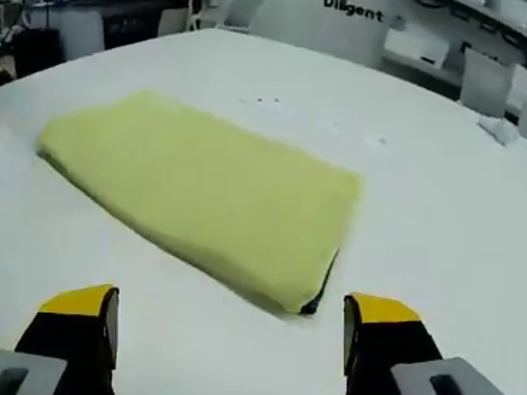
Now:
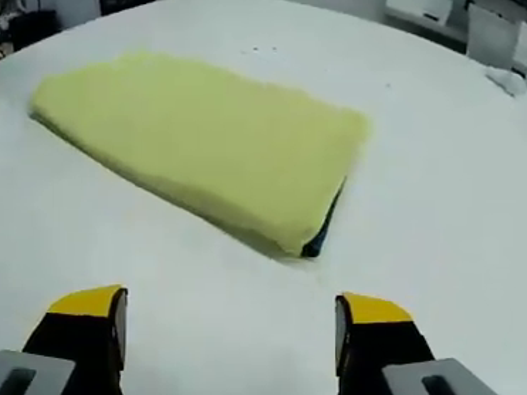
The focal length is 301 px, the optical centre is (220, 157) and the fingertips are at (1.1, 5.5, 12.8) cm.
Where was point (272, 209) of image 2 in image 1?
[271, 269]
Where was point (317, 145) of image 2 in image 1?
[315, 206]
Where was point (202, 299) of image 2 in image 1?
[206, 347]
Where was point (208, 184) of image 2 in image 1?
[208, 240]
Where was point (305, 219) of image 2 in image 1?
[303, 282]
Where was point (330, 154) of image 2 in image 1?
[327, 216]
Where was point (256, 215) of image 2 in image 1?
[256, 274]
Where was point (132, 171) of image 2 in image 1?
[137, 221]
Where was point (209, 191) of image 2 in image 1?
[210, 248]
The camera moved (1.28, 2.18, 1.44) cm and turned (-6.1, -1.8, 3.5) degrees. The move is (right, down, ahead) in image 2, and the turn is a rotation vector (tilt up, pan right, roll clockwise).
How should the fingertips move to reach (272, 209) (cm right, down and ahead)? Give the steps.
Same point in image 1: (271, 269)
Lens distortion: too large to triangulate
Depth ≈ 19.2 cm
Right of the camera = (x - centre x) · depth / focal length = (272 - 220) · 19.2 / 301 = 3.3 cm
Down from the camera = (y - centre y) · depth / focal length = (209 - 157) · 19.2 / 301 = 3.3 cm
Offset = (right, down, depth) - fingertips = (3.3, 3.3, 19.2) - (1.1, 5.5, 12.8) = (2.2, -2.2, 6.4) cm
Between the fingers? no
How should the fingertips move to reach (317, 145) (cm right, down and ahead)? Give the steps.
Same point in image 1: (315, 206)
Lens distortion: too large to triangulate
Depth ≈ 26.6 cm
Right of the camera ≈ 8.9 cm
Down from the camera ≈ -1.1 cm
Offset = (right, down, depth) - fingertips = (8.9, -1.1, 26.6) - (1.1, 5.5, 12.8) = (7.8, -6.6, 13.8) cm
Between the fingers? no
